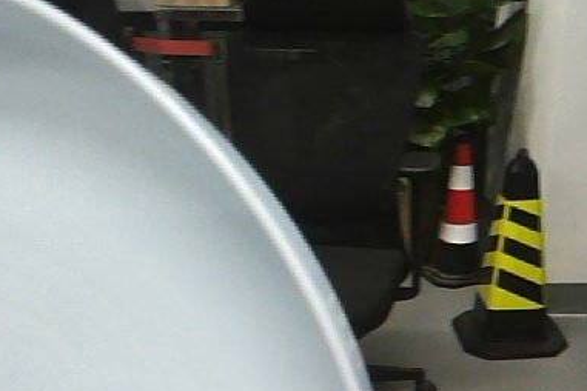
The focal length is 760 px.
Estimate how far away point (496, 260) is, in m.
2.27
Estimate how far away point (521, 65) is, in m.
2.63
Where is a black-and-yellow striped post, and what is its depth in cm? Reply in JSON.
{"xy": [507, 324], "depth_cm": 232.1}
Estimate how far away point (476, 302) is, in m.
2.42
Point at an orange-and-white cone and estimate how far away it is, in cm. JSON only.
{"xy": [456, 267], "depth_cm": 277.4}
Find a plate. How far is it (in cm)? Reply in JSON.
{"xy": [117, 327], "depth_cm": 15.1}
